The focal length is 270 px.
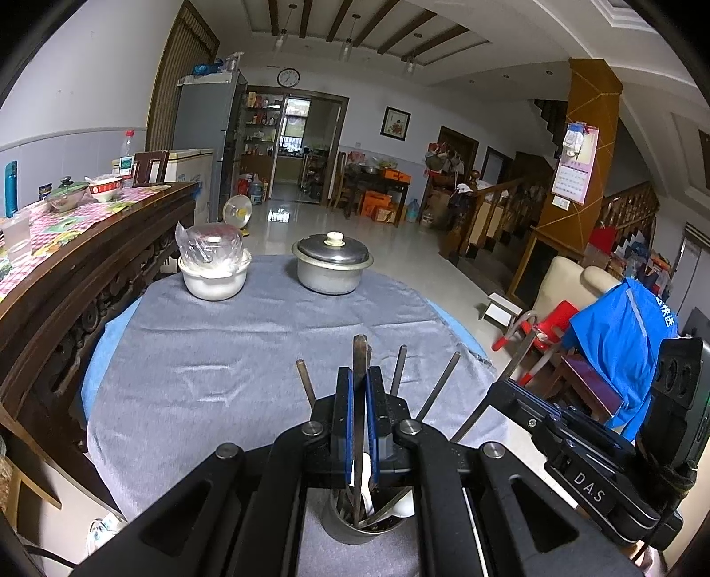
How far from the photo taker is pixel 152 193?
624 millimetres

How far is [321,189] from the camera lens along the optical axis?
468.1 cm

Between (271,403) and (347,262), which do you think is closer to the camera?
(271,403)

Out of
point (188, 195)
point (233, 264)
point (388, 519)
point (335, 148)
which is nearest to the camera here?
point (388, 519)

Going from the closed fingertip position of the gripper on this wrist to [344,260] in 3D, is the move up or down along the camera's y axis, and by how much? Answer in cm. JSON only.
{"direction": "up", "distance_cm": 14.5}

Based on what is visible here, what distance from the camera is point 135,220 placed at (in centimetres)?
47.2

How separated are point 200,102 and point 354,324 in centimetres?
299.2

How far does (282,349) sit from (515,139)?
6.540 m

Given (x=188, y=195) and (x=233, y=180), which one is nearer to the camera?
(x=188, y=195)

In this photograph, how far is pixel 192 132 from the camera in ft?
6.803

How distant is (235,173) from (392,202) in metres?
2.581

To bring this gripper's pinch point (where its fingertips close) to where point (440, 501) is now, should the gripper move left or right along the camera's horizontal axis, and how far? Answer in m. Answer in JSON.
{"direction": "right", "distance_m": 0.021}

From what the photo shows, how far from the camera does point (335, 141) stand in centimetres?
413.5

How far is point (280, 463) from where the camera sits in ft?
0.210

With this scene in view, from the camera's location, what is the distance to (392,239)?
3.600 m

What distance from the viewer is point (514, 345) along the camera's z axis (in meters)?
1.865

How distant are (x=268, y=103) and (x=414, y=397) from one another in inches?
196.67

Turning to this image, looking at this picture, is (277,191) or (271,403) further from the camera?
(277,191)

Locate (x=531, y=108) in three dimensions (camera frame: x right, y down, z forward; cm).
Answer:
(316.1, -350.3, 311.6)

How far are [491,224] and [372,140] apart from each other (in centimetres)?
258.0

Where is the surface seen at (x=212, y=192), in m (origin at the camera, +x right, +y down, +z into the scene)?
(-1.491, -1.175, 2.412)

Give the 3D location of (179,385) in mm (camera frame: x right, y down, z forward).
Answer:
(-287, 133, 366)

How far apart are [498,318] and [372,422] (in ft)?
7.407

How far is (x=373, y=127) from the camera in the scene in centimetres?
407.7

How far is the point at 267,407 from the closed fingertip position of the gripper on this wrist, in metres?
0.315

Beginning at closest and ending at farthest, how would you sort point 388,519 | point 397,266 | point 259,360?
point 388,519, point 259,360, point 397,266

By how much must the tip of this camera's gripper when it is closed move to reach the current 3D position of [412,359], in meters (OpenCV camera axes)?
(0.122, 0.082, 0.431)
